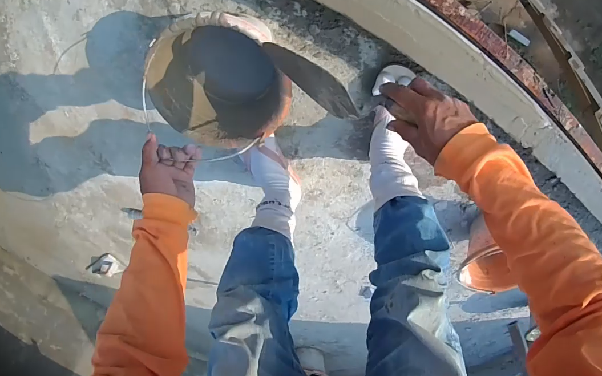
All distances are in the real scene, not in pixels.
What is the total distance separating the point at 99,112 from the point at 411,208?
31.85 inches

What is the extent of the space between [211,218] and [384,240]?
0.663m

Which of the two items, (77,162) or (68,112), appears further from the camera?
(77,162)

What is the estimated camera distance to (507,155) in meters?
0.309

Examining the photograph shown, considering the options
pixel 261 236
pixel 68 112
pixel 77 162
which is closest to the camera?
pixel 261 236

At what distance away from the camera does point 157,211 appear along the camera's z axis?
15.63 inches

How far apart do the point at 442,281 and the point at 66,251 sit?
181.6 centimetres

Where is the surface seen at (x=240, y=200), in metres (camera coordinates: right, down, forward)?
(-0.172, 0.037, 0.984)

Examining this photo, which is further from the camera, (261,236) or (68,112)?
(68,112)

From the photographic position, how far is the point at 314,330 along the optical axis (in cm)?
163.8

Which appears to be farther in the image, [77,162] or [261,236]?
[77,162]

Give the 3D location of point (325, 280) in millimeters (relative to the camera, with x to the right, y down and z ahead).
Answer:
(90, 340, 1255)

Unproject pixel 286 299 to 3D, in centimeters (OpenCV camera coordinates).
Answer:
(-2.4, 19.1, 57.9)

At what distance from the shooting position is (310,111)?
2.445 feet

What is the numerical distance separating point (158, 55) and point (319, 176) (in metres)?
0.495

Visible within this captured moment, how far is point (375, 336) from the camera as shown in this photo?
45.7 cm

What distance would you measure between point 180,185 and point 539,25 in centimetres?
221.2

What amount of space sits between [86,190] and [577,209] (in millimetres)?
1643

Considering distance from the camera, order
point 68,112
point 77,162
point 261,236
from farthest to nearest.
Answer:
point 77,162
point 68,112
point 261,236

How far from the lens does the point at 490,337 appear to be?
154.7cm

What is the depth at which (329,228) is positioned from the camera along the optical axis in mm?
1027

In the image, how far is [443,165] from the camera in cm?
33.9

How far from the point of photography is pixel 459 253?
1.039 meters
